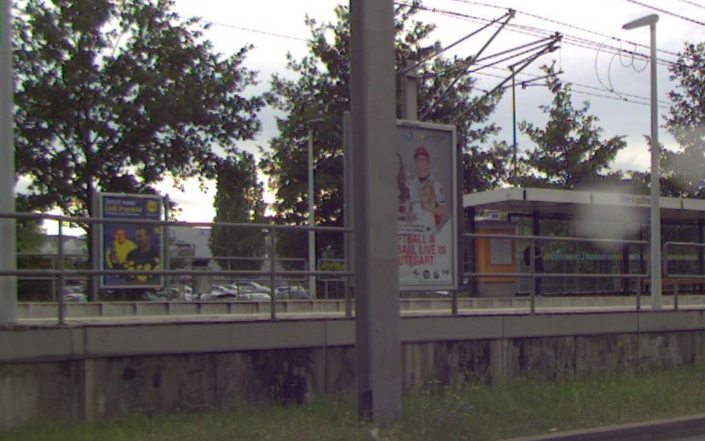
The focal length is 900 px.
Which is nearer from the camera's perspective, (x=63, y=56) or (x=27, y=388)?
(x=27, y=388)

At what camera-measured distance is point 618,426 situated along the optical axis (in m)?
7.77

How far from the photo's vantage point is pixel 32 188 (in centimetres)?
3367

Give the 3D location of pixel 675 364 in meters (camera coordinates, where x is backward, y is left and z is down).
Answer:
(-11.19, -4.20, 1.79)

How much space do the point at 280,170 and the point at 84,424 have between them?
28.6m

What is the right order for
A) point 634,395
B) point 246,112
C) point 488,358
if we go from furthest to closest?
1. point 246,112
2. point 488,358
3. point 634,395

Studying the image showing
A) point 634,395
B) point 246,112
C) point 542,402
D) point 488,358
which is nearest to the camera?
point 542,402

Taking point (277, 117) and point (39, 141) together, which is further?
point (277, 117)

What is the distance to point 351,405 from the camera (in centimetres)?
812

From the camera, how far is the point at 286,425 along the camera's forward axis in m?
7.15

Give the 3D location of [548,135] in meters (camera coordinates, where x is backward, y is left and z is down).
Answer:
(-43.89, -9.72, -4.05)

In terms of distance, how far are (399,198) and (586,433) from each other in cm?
350

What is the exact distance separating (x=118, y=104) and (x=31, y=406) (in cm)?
2272

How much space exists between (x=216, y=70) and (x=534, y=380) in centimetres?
2204

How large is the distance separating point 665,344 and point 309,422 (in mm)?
6739

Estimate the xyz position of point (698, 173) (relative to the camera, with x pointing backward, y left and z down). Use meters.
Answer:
(-49.53, -19.69, -2.64)

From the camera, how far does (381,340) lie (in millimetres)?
7971

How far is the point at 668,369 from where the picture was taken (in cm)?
1096

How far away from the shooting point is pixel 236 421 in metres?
7.17

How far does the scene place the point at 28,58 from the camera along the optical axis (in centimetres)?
3033

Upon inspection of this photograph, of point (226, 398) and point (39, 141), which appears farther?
point (39, 141)

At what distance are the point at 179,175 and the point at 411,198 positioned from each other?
25.2 metres

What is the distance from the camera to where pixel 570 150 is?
42924 mm
